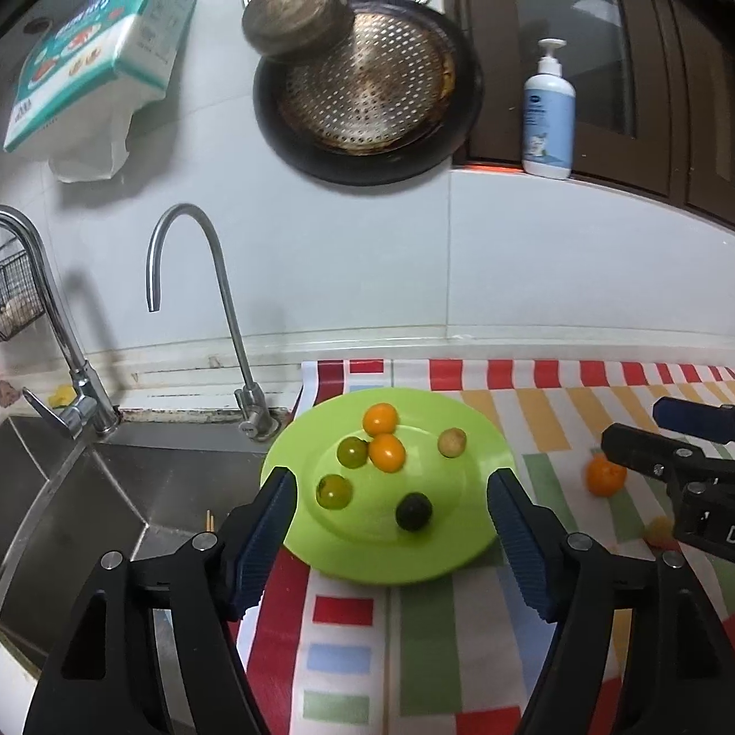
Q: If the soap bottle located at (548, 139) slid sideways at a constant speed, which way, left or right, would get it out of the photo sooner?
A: right
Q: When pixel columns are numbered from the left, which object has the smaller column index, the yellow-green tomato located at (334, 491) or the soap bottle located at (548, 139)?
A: the yellow-green tomato
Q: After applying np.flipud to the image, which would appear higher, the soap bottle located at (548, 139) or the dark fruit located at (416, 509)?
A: the dark fruit
